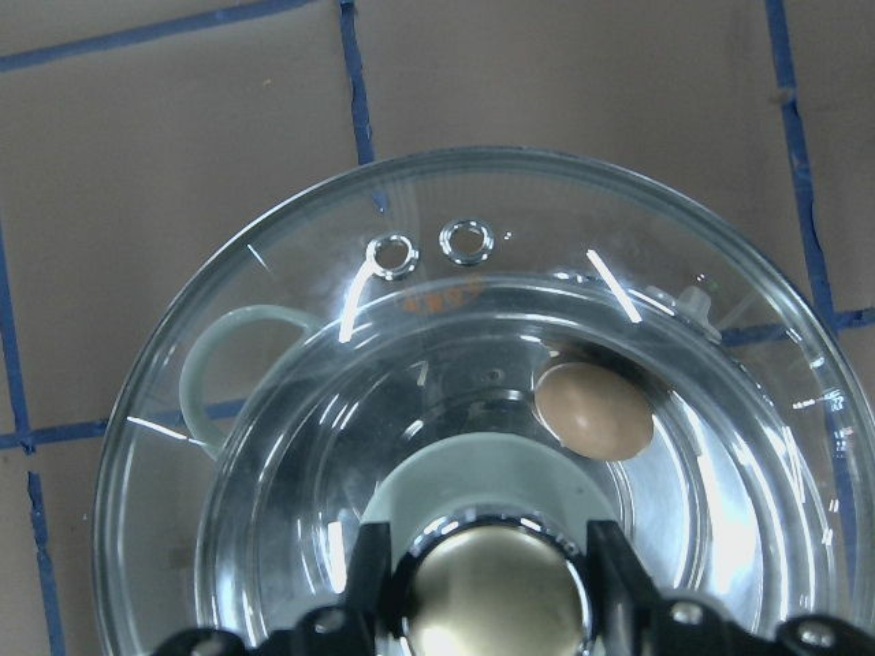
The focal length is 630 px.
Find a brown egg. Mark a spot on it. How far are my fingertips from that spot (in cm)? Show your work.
Where the fingertips would meet: at (488, 561), depth ≈ 16.0 cm
Brown egg: at (599, 416), depth ≈ 24.7 cm
Forward = object depth - fingertip depth = 24.7 - 16.0 = 8.7 cm
Right of the fingertips ≈ 4.9 cm
Down from the fingertips ≈ -2.4 cm
Straight-line distance = √(forward² + right² + down²) = √(8.7² + 4.9² + (-2.4)²) = 10.3 cm
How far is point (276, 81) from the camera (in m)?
0.378
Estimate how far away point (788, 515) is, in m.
0.204
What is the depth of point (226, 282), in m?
0.214
